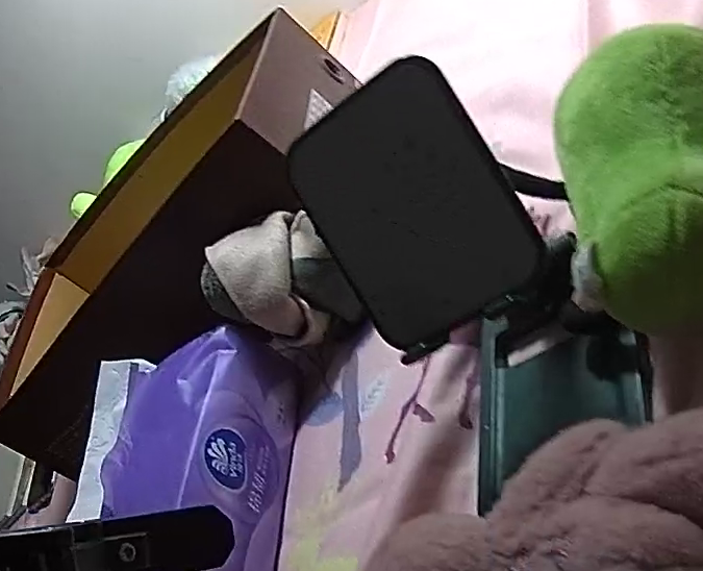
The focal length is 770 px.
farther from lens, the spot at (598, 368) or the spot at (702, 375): The spot at (598, 368)
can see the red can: No
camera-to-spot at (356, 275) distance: 26.6 cm
